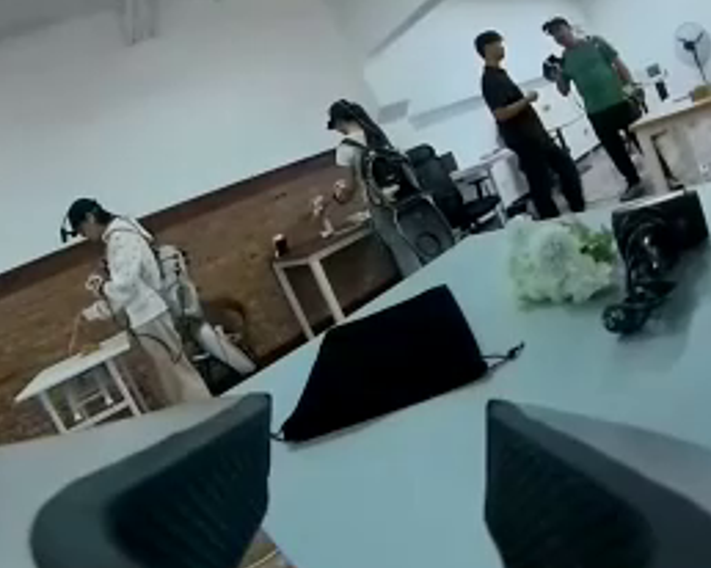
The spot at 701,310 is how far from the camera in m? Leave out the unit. 0.33
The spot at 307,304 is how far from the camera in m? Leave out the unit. 3.40
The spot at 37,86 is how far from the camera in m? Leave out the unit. 2.34
